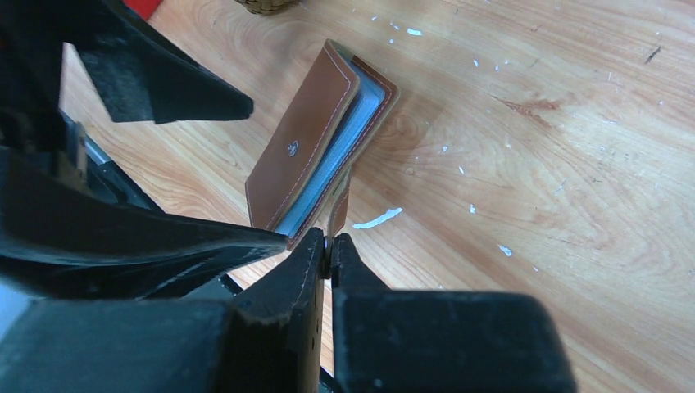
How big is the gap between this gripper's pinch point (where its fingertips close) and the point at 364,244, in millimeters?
69

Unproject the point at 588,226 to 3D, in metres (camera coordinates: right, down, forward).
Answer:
(0.112, 0.015, 0.159)

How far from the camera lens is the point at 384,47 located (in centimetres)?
19.9

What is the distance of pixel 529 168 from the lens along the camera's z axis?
16.9 cm

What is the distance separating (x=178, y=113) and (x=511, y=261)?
0.642ft

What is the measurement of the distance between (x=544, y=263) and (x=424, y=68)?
0.383 ft

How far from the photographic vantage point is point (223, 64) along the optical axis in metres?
0.26

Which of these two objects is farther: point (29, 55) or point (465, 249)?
point (465, 249)

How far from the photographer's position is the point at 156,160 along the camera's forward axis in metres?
0.31

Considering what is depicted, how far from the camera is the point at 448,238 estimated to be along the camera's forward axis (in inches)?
7.49

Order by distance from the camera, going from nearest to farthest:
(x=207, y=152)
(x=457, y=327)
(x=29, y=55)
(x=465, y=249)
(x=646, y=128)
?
(x=457, y=327)
(x=29, y=55)
(x=646, y=128)
(x=465, y=249)
(x=207, y=152)

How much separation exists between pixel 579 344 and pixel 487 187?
0.279 ft

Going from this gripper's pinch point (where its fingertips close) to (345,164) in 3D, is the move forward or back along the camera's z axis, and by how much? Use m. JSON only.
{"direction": "forward", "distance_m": 0.019}

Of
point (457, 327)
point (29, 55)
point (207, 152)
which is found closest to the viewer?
point (457, 327)

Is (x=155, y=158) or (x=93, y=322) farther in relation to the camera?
(x=155, y=158)

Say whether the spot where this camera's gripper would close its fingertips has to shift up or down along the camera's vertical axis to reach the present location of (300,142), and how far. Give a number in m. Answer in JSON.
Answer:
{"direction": "up", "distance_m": 0.044}

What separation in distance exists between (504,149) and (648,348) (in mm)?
107

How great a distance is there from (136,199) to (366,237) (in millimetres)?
236

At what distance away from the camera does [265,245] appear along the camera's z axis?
158mm

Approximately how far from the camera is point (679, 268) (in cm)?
14.5

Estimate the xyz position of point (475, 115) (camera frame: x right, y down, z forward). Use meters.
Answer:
(0.067, -0.041, 0.179)

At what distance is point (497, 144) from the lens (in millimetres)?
175

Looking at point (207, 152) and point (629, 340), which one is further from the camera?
point (207, 152)

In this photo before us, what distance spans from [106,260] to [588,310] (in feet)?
0.64

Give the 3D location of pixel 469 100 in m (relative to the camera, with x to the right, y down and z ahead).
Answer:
(0.064, -0.048, 0.180)

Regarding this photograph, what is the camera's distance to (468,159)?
182mm

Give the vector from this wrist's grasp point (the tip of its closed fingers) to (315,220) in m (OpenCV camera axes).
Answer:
(-0.009, -0.004, 0.037)
